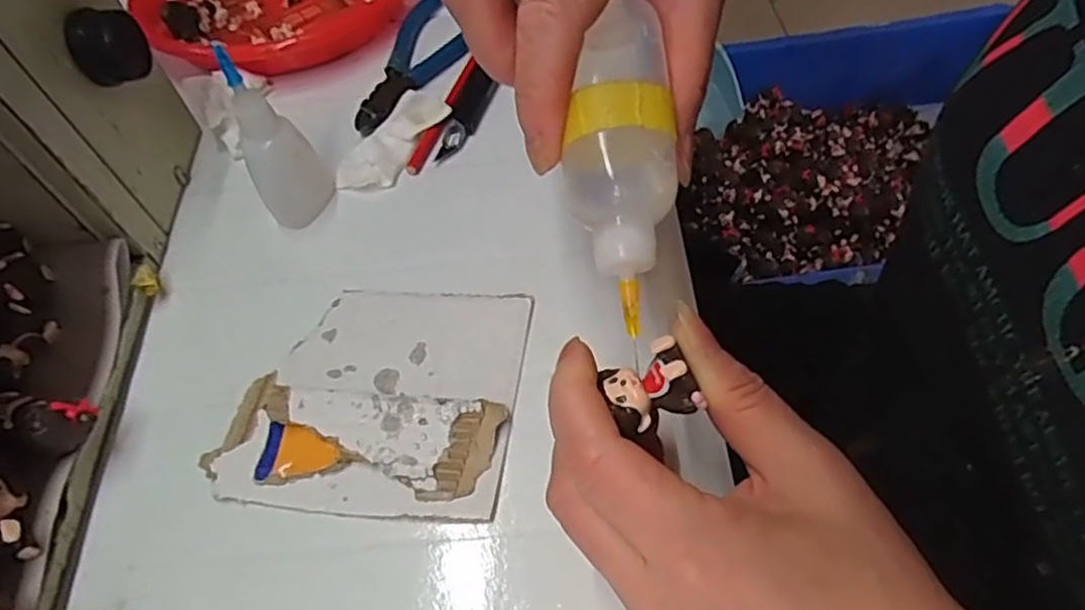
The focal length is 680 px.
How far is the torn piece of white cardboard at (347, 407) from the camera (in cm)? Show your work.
Edges: (199, 460), (504, 460)
Physical size: about 12.8 cm
Size in pixels = 504 - 199 = 305 px
Distance from the camera = focal length * physical size / size in pixels = 680 * 12.8 / 305 = 28.5 cm
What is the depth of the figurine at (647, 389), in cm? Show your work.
Edges: (610, 413), (690, 370)
Physical size: about 2.8 cm
Size in pixels = sqrt((690 - 610)^2 + (413 - 370)^2) = 91 px
Distance from the camera = focal length * physical size / size in pixels = 680 * 2.8 / 91 = 20.9 cm
